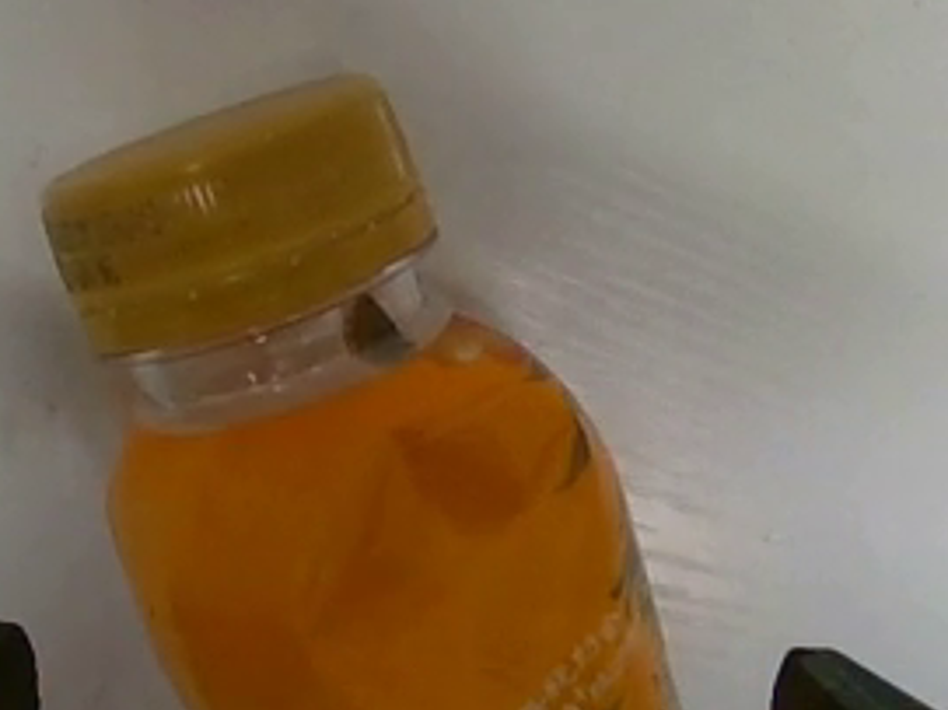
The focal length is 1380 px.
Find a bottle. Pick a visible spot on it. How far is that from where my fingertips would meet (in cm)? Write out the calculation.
Where the fingertips would meet: pixel (395, 667), depth ≈ 14.9 cm
Bottle: pixel (369, 519), depth ≈ 13.9 cm
Forward = object depth - fingertip depth = 13.9 - 14.9 = -1.0 cm
Right of the fingertips ≈ -0.2 cm
Down from the fingertips ≈ -1.6 cm
Straight-line distance = sqrt(forward^2 + right^2 + down^2) = sqrt((-1.0)^2 + (-0.2)^2 + (-1.6)^2) = 1.9 cm
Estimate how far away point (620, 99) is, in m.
0.177
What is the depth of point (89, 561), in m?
0.189
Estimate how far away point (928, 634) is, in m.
0.236
